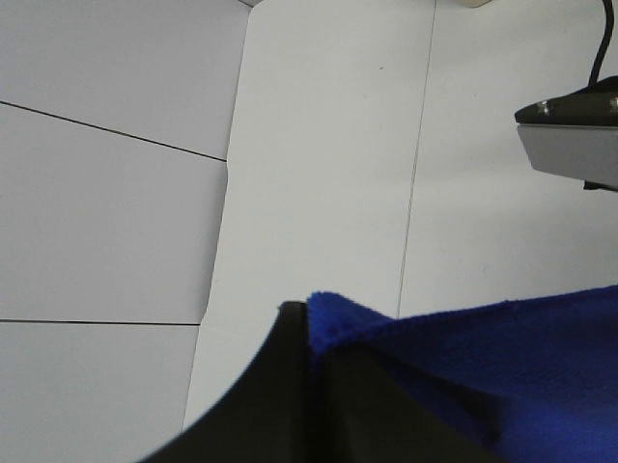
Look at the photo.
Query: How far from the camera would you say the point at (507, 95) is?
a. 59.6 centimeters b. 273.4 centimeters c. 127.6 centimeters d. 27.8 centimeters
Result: a
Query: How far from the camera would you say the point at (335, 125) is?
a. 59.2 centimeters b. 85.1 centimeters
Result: b
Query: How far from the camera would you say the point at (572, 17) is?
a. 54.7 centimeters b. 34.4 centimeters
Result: a
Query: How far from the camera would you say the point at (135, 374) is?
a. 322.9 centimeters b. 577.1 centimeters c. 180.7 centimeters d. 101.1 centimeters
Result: d
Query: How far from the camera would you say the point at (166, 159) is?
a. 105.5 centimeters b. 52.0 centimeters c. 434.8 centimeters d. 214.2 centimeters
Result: a
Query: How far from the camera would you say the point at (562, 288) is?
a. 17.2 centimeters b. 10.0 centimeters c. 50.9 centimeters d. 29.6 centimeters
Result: c
